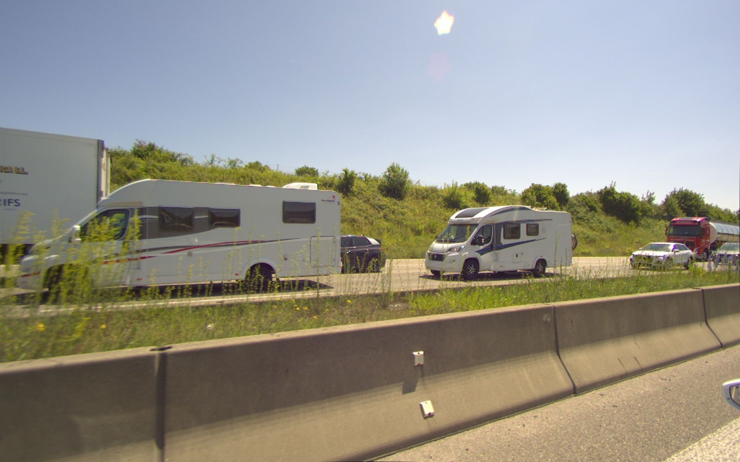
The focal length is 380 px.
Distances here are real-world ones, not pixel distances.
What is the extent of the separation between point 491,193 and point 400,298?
44375 millimetres

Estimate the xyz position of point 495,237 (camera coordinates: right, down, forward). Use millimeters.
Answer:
(4698, 149, 14598)

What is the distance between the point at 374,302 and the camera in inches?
170

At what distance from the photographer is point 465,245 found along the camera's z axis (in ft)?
45.9

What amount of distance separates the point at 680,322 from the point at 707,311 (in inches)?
39.4

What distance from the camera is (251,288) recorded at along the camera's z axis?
10.9 ft

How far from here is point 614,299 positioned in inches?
178

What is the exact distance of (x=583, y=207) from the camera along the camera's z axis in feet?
172

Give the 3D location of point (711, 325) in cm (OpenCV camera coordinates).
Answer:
(500, 130, 560)

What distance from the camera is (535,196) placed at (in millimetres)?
50311

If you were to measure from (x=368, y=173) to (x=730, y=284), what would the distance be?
35729 millimetres

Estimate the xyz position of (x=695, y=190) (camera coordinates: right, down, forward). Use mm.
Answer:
(61241, -7966, 72059)

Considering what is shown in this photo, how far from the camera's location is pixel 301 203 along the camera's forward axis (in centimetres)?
1069

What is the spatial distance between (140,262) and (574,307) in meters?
8.87

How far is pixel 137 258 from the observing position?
8734 millimetres

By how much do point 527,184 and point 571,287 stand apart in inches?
1973

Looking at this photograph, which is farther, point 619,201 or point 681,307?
point 619,201

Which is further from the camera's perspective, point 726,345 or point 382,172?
point 382,172

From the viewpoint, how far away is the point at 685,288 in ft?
18.0

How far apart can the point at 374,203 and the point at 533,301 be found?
1208 inches

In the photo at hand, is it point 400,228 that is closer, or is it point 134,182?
point 134,182

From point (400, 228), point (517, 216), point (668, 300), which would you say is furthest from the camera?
point (400, 228)

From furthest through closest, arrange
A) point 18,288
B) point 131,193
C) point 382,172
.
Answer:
point 382,172 → point 131,193 → point 18,288
